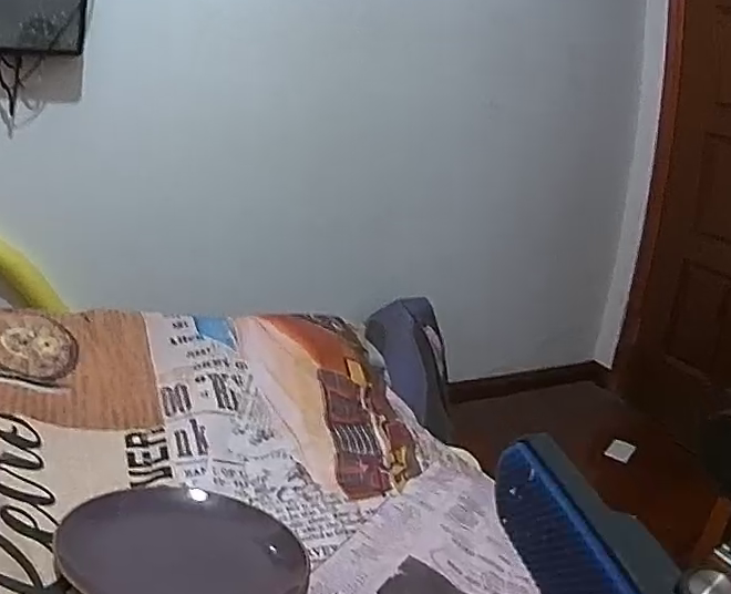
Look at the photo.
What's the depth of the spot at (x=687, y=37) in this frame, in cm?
~204.4 centimetres.
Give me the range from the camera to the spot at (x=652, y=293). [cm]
~227.7 centimetres.
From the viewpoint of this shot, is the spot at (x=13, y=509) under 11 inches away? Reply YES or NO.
NO.
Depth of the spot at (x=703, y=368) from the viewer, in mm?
~2083 millimetres.
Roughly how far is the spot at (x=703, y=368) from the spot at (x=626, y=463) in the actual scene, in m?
~0.430 metres.
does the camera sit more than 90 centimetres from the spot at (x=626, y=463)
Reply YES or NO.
YES.
